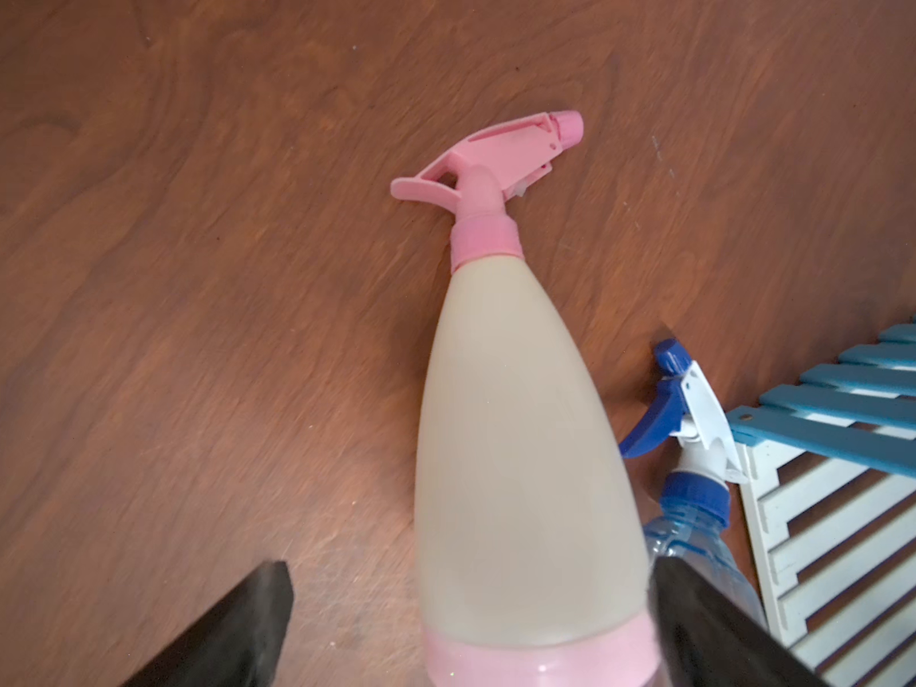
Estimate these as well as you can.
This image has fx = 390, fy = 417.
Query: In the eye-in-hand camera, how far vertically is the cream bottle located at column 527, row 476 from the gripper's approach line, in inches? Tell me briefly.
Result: 0.2 inches up in the tool frame.
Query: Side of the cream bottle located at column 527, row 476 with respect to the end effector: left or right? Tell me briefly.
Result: Right, as far as I can tell.
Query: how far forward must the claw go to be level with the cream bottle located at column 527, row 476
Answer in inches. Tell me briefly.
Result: 1.0 inches more.
